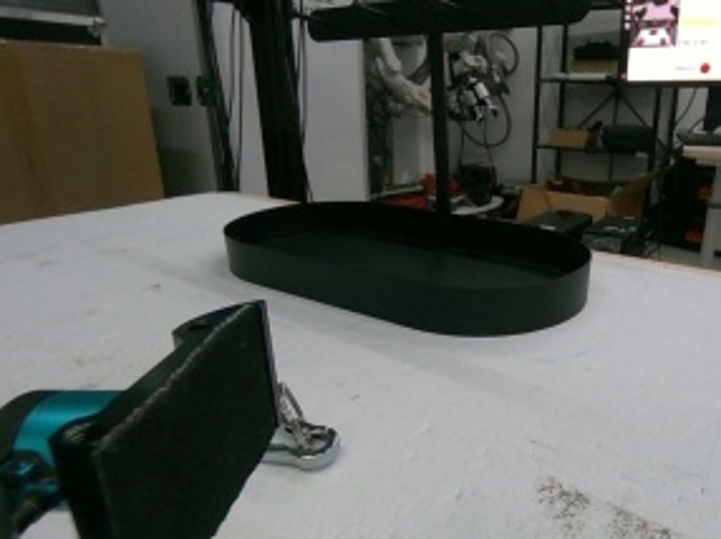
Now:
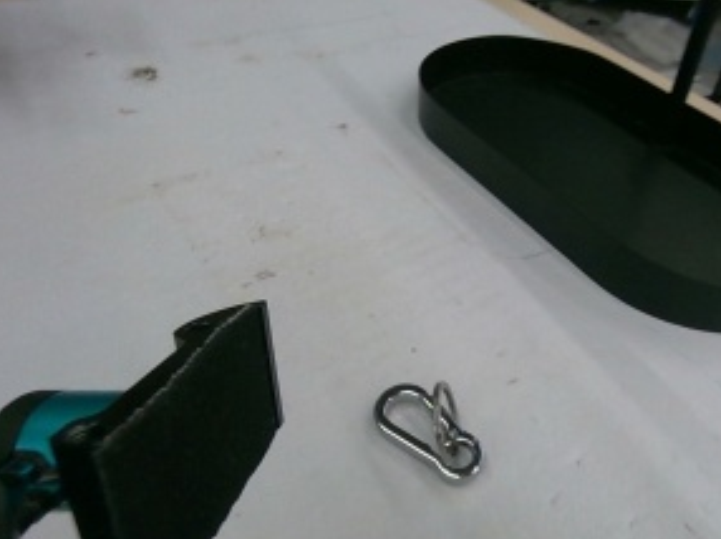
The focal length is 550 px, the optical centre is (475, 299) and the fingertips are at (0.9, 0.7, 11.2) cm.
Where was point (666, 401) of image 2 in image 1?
[493, 378]
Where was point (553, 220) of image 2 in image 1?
[365, 294]
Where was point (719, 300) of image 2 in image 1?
[515, 303]
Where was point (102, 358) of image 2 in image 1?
out of view
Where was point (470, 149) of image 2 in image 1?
[282, 269]
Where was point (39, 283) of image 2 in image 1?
out of view
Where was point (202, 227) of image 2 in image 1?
[8, 372]
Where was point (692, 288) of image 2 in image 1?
[486, 297]
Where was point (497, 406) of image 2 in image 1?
[345, 414]
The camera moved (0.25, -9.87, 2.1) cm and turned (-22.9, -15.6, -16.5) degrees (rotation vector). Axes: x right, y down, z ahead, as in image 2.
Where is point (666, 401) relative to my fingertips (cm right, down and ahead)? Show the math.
Match in image 1: (493, 378)
Lens distortion: small
Corrected for the turn = (493, 378) rotated by (22.9, 15.6, 16.5) degrees = (658, 180)
Shift in y = 180 - 401 = -221 px
Pixels from centre = 180 - 299 = -119 px
Depth = (focal length · move down - pixels from centre · move ahead) / shift = (550 · (-9.87) - (-119) · 2.1) / (-221) = (-5428.5 - (-249.9)) / (-221) = -5178.6 / (-221) = 23.4 cm
Right of the camera = (x - centre x) · depth / focal length = (666 - 475) · 23.4 / 550 = 8.1 cm
Down from the camera = (y - centre y) · depth / focal length = (401 - 299) · 23.4 / 550 = 4.3 cm
Offset = (right, down, depth) - fingertips = (8.1, 4.3, 23.4) - (0.9, 0.7, 11.2) = (7.2, 3.6, 12.2) cm
If I closed now, would that point be between the fingertips? no
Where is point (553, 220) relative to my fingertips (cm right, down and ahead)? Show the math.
Match in image 1: (365, 294)
Lens distortion: small
Corrected for the turn = (365, 294) rotated by (22.9, 15.6, 16.5) degrees = (553, 52)
Shift in y = 52 - 220 = -168 px
Pixels from centre = 52 - 299 = -247 px
Depth = (focal length · move down - pixels from centre · move ahead) / shift = (550 · (-9.87) - (-247) · 2.1) / (-168) = (-5428.5 - (-518.7)) / (-168) = -4909.8 / (-168) = 29.2 cm
Right of the camera = (x - centre x) · depth / focal length = (553 - 475) · 29.2 / 550 = 4.1 cm
Down from the camera = (y - centre y) · depth / focal length = (220 - 299) · 29.2 / 550 = -4.2 cm
Offset = (right, down, depth) - fingertips = (4.1, -4.2, 29.2) - (0.9, 0.7, 11.2) = (3.2, -4.9, 18.0) cm
If I closed now, would that point be between the fingertips? no
